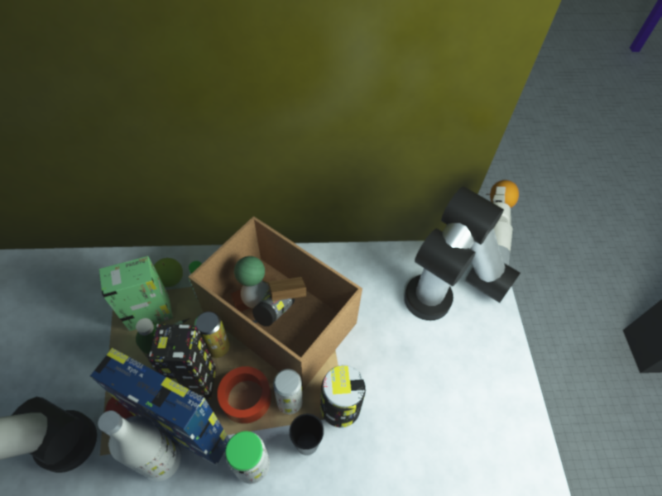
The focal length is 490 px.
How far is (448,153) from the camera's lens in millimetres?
1328

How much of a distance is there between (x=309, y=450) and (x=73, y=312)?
2.127 ft

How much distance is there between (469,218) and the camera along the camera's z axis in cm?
98.0

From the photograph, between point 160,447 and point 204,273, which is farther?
point 204,273

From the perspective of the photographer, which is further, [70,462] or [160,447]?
[70,462]

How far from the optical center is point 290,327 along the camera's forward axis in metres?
1.141

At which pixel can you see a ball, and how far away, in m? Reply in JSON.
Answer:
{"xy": [249, 270], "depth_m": 1.041}

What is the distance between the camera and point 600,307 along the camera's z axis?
2209 millimetres

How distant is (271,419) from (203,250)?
46.5cm

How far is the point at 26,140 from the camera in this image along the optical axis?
1.223 m

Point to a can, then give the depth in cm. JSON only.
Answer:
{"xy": [213, 333], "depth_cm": 99.4}

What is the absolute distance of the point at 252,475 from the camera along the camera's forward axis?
0.891m

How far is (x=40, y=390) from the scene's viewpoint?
3.442 feet

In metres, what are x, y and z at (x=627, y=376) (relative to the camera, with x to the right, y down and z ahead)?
(1.225, 0.531, 2.035)

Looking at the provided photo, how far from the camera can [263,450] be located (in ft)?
2.882

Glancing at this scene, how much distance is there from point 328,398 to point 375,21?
29.52 inches

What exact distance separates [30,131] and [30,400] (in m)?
0.663

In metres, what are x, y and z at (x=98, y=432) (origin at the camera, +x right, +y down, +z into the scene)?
(-0.474, 0.377, 1.005)

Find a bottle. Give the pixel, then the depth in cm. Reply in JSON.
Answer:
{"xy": [141, 445], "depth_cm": 79.8}

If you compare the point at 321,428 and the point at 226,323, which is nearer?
the point at 321,428
